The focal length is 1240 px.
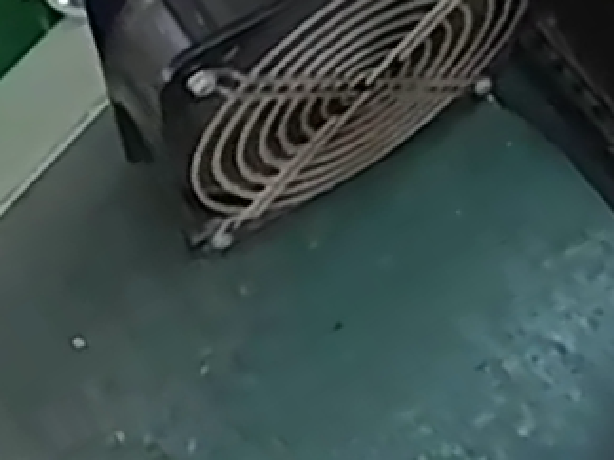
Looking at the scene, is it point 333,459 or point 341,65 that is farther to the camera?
point 333,459

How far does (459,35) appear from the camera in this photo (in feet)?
1.388

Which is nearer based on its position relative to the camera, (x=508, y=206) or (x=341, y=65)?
(x=341, y=65)

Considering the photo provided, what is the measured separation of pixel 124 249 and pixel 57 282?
1.11 inches

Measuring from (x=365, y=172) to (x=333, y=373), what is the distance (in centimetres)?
8.0

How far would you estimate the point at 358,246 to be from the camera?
0.471 meters

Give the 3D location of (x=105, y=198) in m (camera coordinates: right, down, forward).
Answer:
(-0.079, -0.012, 0.485)

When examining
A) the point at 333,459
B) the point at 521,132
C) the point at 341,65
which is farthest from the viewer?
the point at 521,132

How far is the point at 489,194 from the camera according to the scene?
0.477 m

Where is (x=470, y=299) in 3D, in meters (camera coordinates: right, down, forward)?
(0.060, 0.025, 0.464)

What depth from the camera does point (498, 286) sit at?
46.6 centimetres

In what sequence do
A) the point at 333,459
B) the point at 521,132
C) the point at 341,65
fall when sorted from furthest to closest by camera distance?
the point at 521,132 > the point at 333,459 > the point at 341,65

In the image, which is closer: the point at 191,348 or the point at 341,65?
the point at 341,65

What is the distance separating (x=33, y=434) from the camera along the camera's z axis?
0.447m

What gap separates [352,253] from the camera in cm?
47.0

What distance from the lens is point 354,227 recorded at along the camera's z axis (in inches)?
18.64

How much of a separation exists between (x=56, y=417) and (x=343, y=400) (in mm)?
103

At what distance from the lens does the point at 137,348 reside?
460mm

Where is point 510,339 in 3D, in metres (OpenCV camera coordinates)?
(0.073, 0.039, 0.458)

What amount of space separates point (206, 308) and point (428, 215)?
0.299 feet

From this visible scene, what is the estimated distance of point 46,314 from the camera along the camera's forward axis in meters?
0.465

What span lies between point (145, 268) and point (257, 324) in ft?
0.161

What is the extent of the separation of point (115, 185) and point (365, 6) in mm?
151
